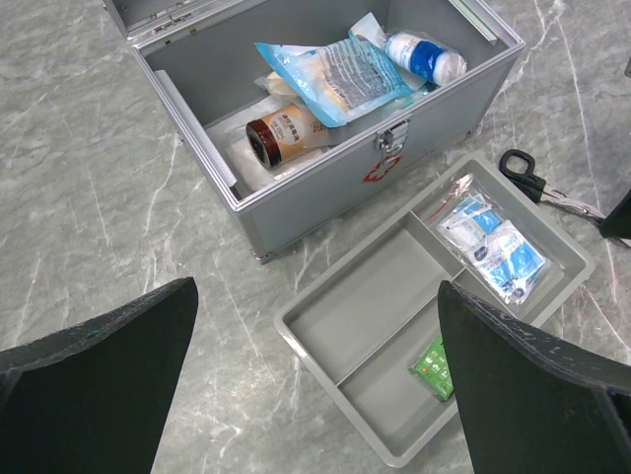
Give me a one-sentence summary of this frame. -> An open grey metal case holding bottles and packets sits on a grey marbled surface beside a divided grey tray with a few packets in it, with black gripper fingers in the foreground.
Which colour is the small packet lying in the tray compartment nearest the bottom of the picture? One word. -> Green
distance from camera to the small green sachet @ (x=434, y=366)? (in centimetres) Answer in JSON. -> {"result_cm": 33.0}
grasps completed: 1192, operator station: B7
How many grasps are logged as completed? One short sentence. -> 1192 grasps have been completed.
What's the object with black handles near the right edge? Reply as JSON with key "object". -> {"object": "scissors"}
